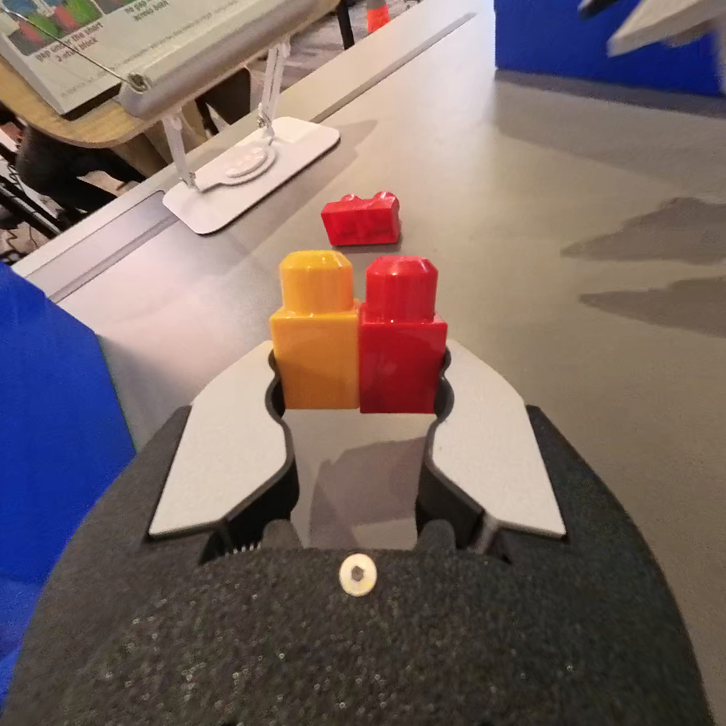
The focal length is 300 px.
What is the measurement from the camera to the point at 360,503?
0.17 metres

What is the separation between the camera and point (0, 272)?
0.742 ft

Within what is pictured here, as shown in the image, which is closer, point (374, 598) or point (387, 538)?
point (374, 598)

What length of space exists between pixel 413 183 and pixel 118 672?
35.7 cm

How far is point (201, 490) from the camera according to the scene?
0.07 meters

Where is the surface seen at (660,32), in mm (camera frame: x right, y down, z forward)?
(119, -133, 122)

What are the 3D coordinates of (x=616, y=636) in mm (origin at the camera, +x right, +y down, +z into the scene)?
(38, 41, 46)

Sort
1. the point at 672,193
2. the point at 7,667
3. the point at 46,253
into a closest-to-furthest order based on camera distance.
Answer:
the point at 7,667 < the point at 672,193 < the point at 46,253

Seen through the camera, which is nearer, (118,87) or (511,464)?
(511,464)

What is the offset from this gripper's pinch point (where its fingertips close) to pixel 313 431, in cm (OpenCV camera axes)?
(-3.2, 5.4, 5.7)

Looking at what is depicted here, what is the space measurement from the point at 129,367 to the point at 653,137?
495 millimetres

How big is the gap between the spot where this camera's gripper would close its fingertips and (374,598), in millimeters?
107

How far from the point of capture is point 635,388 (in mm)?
165

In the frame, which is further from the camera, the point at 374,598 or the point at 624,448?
the point at 624,448

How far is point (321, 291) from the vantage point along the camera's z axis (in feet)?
0.34

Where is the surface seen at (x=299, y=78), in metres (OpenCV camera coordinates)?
(-0.563, -2.509, 2.690)

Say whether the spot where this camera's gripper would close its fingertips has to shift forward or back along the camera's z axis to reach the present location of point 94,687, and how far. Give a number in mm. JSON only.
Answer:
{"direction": "back", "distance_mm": 105}

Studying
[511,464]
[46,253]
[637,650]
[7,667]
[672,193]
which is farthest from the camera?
[46,253]

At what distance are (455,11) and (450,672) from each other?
2.665 ft

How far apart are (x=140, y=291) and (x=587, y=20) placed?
0.52 m

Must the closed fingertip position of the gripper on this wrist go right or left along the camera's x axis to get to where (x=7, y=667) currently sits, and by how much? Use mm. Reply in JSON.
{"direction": "left", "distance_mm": 146}

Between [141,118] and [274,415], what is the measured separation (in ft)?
0.99

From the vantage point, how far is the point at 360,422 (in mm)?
195

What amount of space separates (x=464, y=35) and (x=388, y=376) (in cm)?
62.1

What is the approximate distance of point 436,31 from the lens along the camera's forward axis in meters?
0.49

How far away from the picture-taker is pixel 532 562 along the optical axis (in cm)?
5.4

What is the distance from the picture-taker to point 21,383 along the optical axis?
0.543ft
